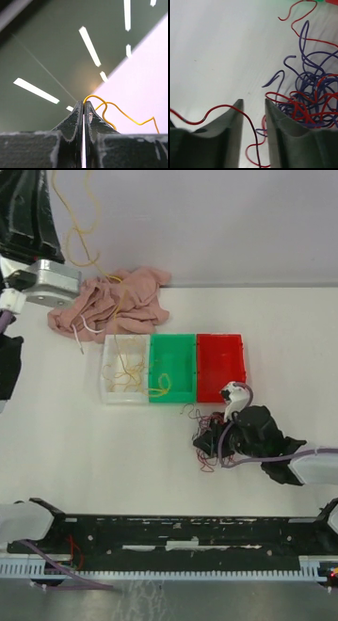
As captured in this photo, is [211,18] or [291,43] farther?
[211,18]

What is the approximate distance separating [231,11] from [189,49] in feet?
0.375

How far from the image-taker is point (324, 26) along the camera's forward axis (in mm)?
161

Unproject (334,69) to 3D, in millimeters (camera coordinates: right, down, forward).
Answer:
(82, -14, 153)

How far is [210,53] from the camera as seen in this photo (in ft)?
0.842

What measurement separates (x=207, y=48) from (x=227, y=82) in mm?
77

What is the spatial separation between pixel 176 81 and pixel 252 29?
19.6 centimetres

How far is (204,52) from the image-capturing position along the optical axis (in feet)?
0.876

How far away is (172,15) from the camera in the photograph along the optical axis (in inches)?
13.23

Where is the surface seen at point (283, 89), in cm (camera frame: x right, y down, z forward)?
(3.5, 0.6, 18.2)

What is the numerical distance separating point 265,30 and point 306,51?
6.4cm

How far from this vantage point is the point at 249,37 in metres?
0.215

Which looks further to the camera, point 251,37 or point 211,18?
point 211,18

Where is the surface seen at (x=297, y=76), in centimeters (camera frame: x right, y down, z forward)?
(4.9, -0.8, 17.3)

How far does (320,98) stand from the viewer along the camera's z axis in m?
0.147

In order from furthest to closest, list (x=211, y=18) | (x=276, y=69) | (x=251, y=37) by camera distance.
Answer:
1. (x=211, y=18)
2. (x=251, y=37)
3. (x=276, y=69)

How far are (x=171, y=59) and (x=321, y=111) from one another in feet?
1.024

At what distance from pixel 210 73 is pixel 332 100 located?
185mm

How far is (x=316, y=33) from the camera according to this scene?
16.5cm

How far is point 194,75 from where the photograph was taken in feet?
0.909

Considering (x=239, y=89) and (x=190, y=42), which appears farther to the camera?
(x=190, y=42)

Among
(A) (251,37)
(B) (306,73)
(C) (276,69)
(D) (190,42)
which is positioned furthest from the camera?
(D) (190,42)

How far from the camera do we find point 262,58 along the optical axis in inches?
7.88
